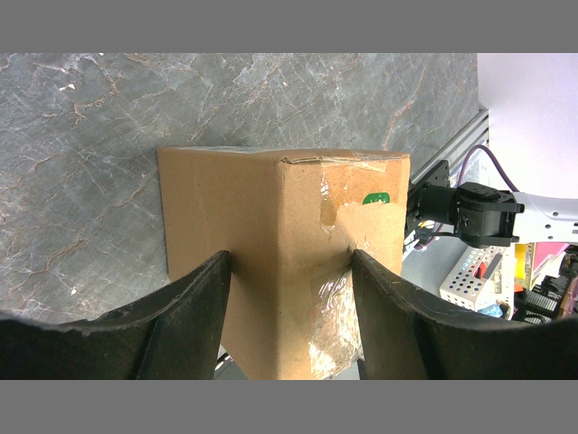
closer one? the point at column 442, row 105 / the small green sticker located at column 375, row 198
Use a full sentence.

The nearer to the camera, of the point at column 442, row 105 and the small green sticker located at column 375, row 198, is the small green sticker located at column 375, row 198.

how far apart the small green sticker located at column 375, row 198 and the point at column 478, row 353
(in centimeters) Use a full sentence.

The straight-line distance between the small green sticker located at column 375, row 198 and the point at column 478, row 353 is 10.4 cm.

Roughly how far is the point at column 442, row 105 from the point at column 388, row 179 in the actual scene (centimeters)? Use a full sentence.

A straight line from the point at column 442, row 105 to the point at column 388, row 179 would be 46.3 cm long.

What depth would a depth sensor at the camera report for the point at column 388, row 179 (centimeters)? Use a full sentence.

Measured from the camera, the point at column 388, row 179 is 15.1 cm away.

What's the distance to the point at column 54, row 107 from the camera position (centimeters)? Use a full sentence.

The point at column 54, row 107 sits 19.9 cm from the camera.

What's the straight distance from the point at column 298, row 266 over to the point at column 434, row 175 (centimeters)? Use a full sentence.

The point at column 298, row 266 and the point at column 434, row 175 sit about 49.5 cm from each other.

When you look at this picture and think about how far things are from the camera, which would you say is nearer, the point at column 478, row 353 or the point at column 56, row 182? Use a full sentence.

Depth-wise, of the point at column 478, row 353 and the point at column 56, row 182, the nearer is the point at column 478, row 353.

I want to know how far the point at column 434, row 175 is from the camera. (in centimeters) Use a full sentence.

The distance from the camera to the point at column 434, row 175 is 53.6 cm.

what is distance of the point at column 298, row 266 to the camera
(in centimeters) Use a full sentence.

From the lens, the point at column 298, row 266 is about 12.3 cm away.

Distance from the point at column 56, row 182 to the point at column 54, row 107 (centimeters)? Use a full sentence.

Taking depth into account, the point at column 54, row 107 and the point at column 56, row 182 are 5.1 cm apart.

